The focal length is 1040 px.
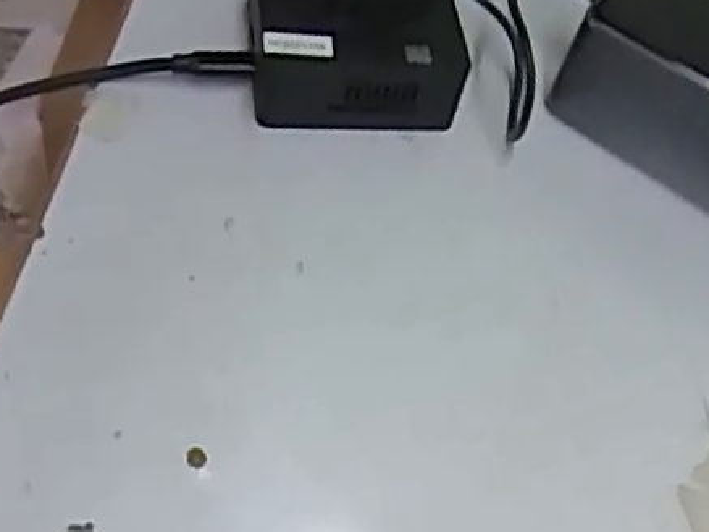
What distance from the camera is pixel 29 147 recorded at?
1170 millimetres

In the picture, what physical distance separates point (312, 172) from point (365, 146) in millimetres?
25

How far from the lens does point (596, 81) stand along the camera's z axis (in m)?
0.408

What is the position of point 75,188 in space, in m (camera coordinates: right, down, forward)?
(-0.097, -0.027, 0.356)

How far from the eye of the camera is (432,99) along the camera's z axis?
39.9 centimetres

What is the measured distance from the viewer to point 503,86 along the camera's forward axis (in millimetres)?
439

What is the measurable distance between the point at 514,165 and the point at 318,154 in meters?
0.077

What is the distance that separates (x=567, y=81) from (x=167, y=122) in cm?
15.7

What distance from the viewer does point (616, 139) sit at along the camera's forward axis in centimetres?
41.1

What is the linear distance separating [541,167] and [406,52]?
2.84 inches

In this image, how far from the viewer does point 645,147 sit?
0.409 metres

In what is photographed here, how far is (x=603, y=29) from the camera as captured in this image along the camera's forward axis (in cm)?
39.7

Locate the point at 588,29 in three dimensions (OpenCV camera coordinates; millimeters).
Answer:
(87, -89, 399)

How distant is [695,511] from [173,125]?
22.5 centimetres

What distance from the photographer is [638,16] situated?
15.83 inches

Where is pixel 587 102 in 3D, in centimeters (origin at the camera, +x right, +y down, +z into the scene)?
(8.9, -6.3, 41.1)

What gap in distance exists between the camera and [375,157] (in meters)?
0.401

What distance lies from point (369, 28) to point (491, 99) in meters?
0.067
